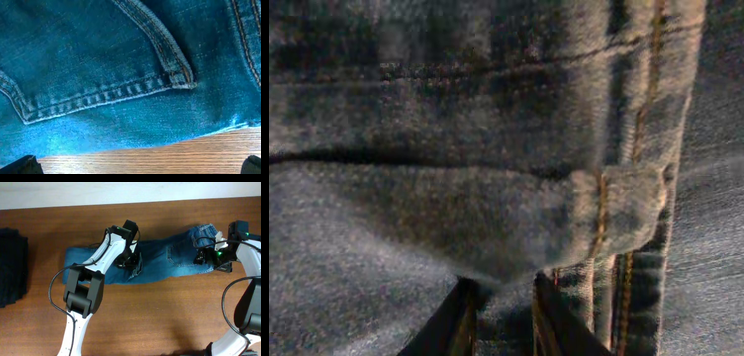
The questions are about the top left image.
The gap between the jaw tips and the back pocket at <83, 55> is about 9.3 centimeters.
